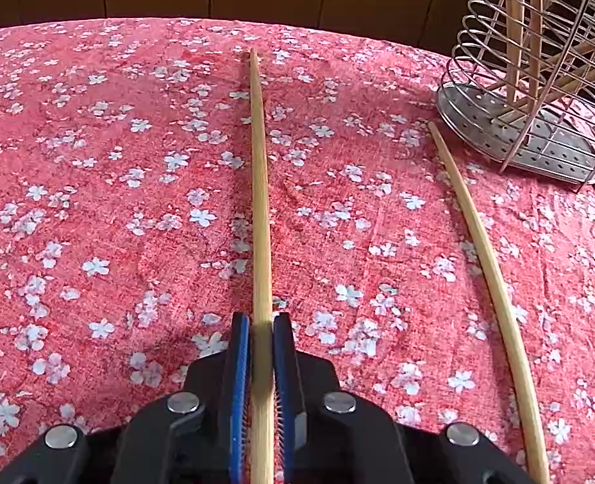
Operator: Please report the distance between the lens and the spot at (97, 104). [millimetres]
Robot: It's about 194 millimetres away.
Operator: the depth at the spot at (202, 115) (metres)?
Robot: 0.198 metres.
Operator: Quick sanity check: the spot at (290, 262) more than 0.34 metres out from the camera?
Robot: nope
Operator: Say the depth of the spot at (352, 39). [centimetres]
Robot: The depth is 28.9 centimetres.
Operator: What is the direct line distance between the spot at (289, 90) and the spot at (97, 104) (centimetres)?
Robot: I get 11.3 centimetres.
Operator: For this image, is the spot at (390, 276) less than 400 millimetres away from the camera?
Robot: yep
